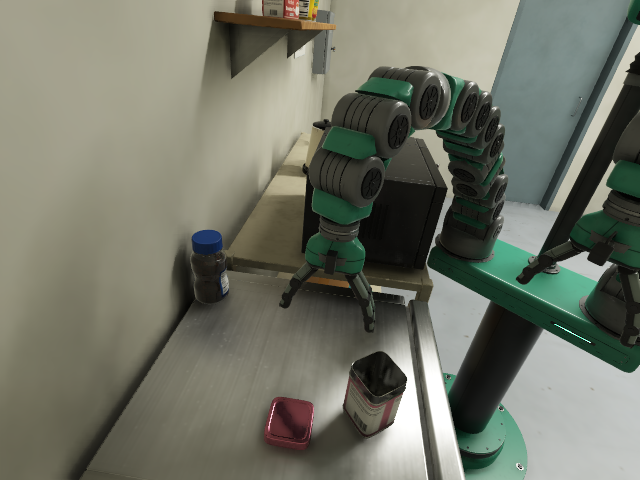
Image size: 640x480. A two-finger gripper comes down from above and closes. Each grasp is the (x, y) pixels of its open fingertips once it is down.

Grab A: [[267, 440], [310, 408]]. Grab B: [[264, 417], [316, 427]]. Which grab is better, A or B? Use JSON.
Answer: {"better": "B", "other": "too_narrow"}

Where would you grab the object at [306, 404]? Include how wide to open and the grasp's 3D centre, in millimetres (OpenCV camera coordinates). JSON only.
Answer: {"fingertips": [[263, 420], [316, 427]], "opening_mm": 90, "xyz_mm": [-51, 314, 595]}

